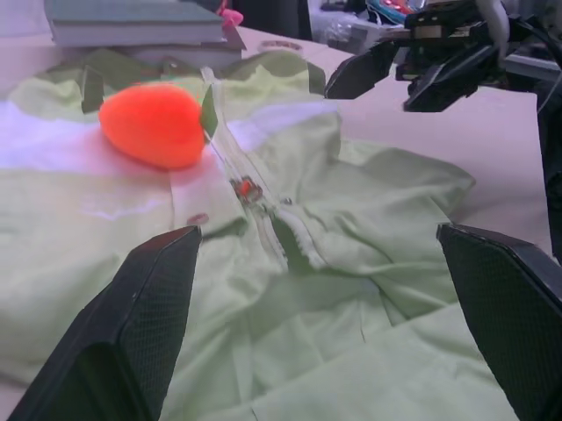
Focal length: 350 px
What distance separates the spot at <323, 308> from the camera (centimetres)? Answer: 18.0 cm.
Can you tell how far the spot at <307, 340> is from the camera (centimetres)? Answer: 16.3 cm.
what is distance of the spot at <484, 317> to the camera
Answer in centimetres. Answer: 7.7 cm.
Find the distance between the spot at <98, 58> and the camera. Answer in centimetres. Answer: 41.1 cm.
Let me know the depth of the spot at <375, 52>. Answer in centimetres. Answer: 26.2 cm.
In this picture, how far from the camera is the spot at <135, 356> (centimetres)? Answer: 6.0 cm.
